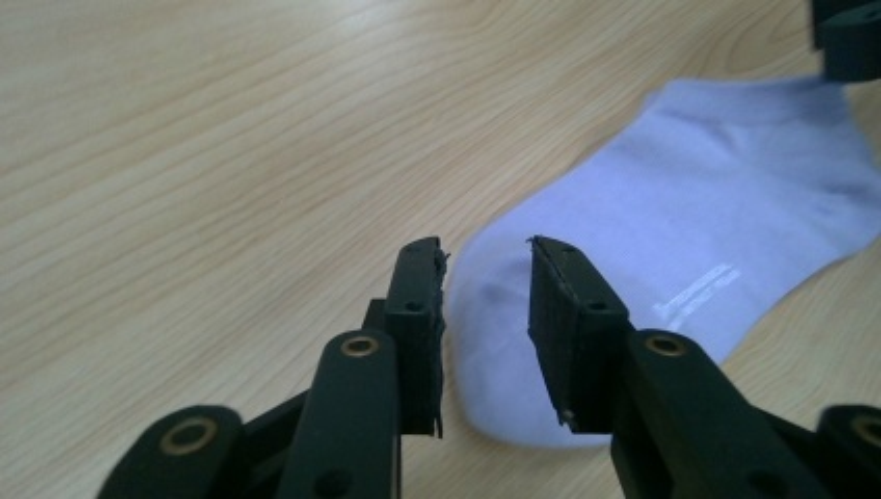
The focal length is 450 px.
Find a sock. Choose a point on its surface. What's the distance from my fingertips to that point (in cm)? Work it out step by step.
Where the fingertips would meet: pixel (481, 275), depth ≈ 11.2 cm
Sock: pixel (724, 198), depth ≈ 17.4 cm
Ahead = object depth - fingertip depth = 17.4 - 11.2 = 6.2 cm
Right of the fingertips ≈ 10.1 cm
Down from the fingertips ≈ -2.6 cm
Straight-line distance = √(ahead² + right² + down²) = √(6.2² + 10.1² + (-2.6)²) = 12.1 cm
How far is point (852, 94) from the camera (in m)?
0.209
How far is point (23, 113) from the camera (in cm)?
16.7
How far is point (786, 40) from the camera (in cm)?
22.6
